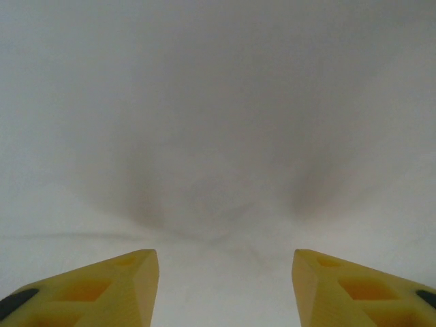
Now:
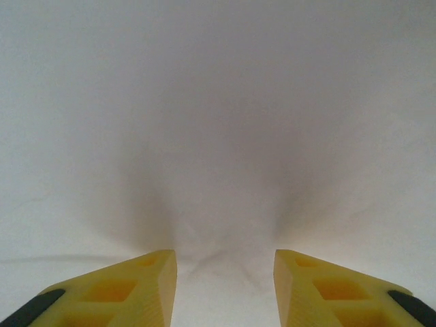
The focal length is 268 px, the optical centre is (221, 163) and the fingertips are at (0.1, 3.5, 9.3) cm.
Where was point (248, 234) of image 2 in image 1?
[257, 215]
